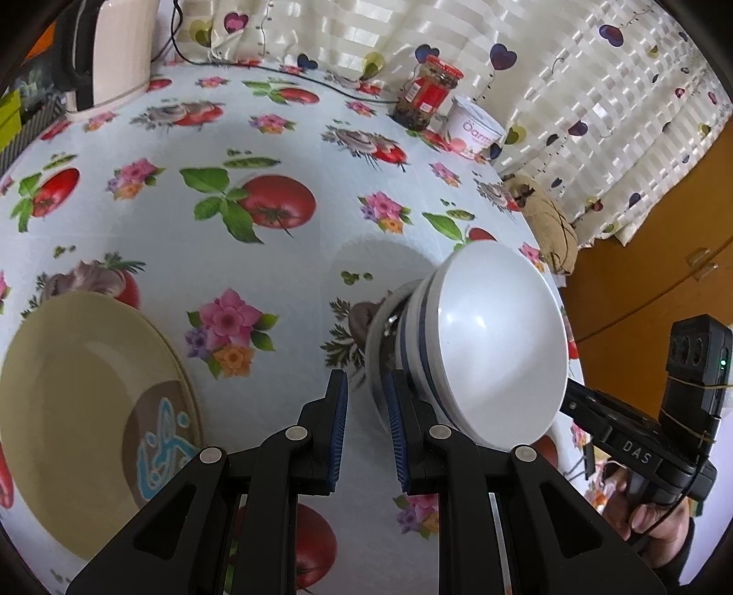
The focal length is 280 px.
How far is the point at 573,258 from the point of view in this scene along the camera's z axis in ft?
1.955

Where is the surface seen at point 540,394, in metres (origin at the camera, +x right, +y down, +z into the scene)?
(0.106, 0.053, 0.140)

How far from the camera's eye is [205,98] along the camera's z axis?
0.812 feet

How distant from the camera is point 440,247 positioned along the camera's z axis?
27.2 centimetres

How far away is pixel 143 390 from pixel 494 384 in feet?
0.641

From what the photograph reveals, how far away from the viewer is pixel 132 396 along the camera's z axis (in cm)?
9.6

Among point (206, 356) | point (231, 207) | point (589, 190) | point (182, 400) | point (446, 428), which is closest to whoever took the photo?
point (446, 428)

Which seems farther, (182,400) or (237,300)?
(237,300)

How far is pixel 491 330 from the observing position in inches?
6.57

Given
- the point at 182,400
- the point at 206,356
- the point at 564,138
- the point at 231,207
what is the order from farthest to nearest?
the point at 564,138
the point at 231,207
the point at 206,356
the point at 182,400

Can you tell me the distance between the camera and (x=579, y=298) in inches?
32.02

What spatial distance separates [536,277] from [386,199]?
173 millimetres

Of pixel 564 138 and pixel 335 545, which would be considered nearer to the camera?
pixel 335 545

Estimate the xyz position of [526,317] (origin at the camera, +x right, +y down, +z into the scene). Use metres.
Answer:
(0.104, 0.007, 0.160)

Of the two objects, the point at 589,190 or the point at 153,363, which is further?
the point at 589,190

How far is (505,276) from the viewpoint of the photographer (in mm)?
154

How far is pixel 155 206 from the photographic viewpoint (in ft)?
0.545

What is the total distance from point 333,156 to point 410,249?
0.136 metres

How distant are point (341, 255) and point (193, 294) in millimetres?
114

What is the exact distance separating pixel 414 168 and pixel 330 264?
211 mm

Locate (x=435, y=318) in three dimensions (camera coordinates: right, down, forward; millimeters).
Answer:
(29, 4, 111)

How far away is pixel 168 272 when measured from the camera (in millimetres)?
153

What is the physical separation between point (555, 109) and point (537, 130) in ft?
0.262
